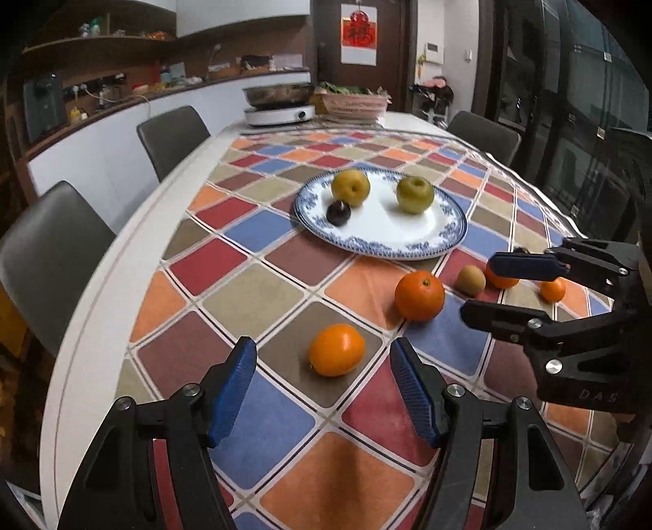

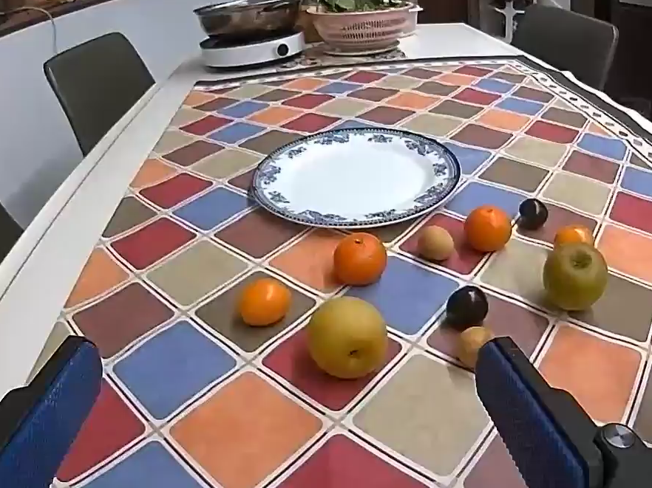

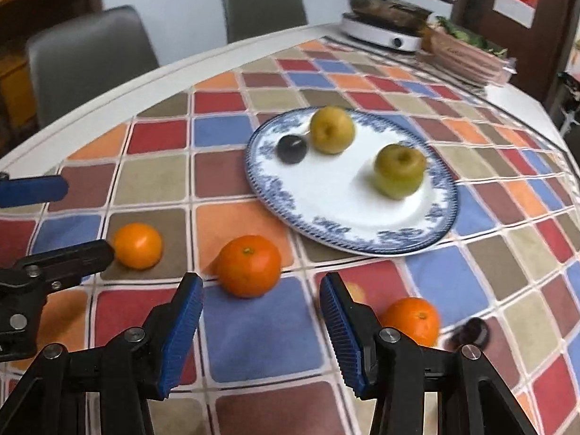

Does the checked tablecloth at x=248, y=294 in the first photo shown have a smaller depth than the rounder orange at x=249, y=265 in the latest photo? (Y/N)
N
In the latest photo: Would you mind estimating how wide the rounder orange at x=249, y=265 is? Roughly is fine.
Roughly 4 cm
